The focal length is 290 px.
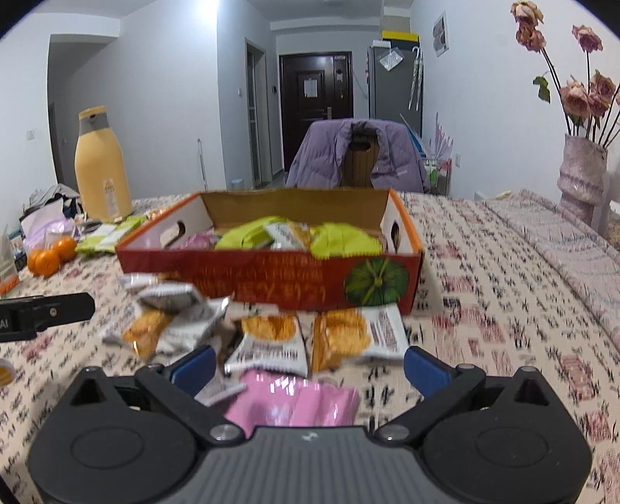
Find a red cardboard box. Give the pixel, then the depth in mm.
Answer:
(271, 279), 267 mm

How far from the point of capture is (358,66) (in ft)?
12.001

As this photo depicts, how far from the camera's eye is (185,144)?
100.69 inches

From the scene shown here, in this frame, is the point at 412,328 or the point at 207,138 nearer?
the point at 412,328

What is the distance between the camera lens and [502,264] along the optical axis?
356mm

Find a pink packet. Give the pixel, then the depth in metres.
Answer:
(298,399), 0.172 metres

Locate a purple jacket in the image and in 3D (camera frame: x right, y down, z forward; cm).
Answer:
(320, 154), at (4.3, -54.3, 116.4)

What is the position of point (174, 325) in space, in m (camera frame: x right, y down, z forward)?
(-0.125, 0.041, 0.242)

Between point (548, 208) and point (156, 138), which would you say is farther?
point (156, 138)

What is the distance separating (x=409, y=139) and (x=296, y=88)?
12.840ft

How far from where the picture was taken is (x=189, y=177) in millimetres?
2741

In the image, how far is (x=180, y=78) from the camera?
2.172 metres

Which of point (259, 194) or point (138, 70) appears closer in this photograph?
point (259, 194)

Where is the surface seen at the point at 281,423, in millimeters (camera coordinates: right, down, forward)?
(-18, 87, 160)

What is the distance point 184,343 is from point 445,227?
0.459 metres

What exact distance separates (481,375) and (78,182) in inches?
32.80

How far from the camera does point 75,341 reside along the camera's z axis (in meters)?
0.241

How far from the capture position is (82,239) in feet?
1.541

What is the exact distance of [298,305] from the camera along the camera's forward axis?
0.281m

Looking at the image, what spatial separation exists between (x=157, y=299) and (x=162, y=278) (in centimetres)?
2.2
